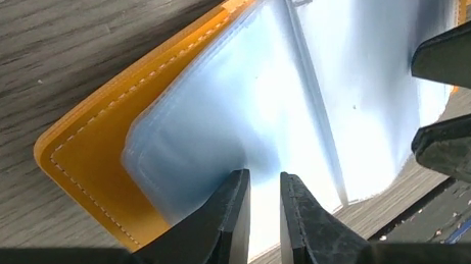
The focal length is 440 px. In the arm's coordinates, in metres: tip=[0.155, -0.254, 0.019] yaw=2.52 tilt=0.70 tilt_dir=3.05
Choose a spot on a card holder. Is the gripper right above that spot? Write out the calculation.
Card holder: pixel (81, 145)
Where the gripper would land: (256, 176)
Error right in the image ≈ -0.052 m
Error up in the image ≈ 0.034 m
Image right, in the arm's axes = (cos(yaw), sin(yaw)) = (cos(2.52), sin(2.52)) = (-0.813, 0.582)
Image up, in the arm's axes = (-sin(yaw), cos(yaw)) = (-0.582, -0.813)
Move = error right × image right + error up × image up = -0.052 × (-0.813, 0.582) + 0.034 × (-0.582, -0.813) = (0.022, -0.058) m
Goal = tip + move = (0.155, -0.254) + (0.022, -0.058) = (0.177, -0.312) m
Length of the move = √(0.022² + (-0.058)²) = 0.062 m
Lined up (within 0.02 m)? 0.062 ≥ 0.02, so no
